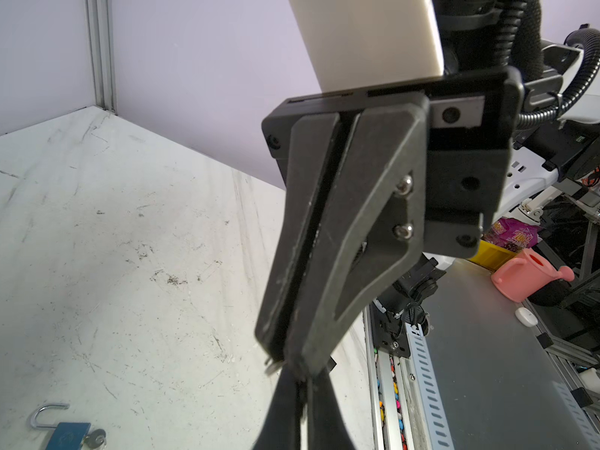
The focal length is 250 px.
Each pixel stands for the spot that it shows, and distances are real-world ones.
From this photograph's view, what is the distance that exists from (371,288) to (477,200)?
2.24 inches

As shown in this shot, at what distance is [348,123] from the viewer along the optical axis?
0.094m

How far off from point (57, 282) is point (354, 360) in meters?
0.424

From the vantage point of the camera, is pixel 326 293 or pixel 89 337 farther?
pixel 89 337

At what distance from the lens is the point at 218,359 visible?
334 millimetres

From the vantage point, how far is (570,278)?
2.332ft

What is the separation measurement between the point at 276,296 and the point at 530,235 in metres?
0.985

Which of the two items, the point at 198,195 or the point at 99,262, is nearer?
the point at 99,262

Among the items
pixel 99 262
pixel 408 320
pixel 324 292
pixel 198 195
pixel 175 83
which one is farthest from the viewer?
pixel 175 83

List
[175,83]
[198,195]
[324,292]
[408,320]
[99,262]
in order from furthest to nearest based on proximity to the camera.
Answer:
1. [175,83]
2. [198,195]
3. [408,320]
4. [99,262]
5. [324,292]

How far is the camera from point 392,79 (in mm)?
100

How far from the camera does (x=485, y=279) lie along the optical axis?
75.9 centimetres

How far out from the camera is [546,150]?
31.9 centimetres

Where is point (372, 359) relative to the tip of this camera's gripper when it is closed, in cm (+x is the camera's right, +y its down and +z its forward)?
(12.1, 16.0, 32.8)

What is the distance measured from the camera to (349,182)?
0.260ft

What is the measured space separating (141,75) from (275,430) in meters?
0.780

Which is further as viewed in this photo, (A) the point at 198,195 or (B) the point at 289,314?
(A) the point at 198,195

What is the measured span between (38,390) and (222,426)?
183 millimetres

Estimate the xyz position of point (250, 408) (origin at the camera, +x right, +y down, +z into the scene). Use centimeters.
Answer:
(-5.9, 20.7, 31.0)

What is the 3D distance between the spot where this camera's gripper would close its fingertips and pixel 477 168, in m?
0.097

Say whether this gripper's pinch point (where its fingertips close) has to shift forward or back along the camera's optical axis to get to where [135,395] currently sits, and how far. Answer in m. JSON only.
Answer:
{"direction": "forward", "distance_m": 0.186}

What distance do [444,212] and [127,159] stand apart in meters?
0.607

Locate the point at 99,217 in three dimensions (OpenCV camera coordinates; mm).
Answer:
(-321, -12, 414)

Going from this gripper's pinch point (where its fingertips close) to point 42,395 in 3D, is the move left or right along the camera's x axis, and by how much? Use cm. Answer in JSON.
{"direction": "left", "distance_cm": 25.3}

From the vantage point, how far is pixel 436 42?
88 mm

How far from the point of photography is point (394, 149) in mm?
77

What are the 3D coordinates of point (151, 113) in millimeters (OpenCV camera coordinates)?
(-389, -274, 671)
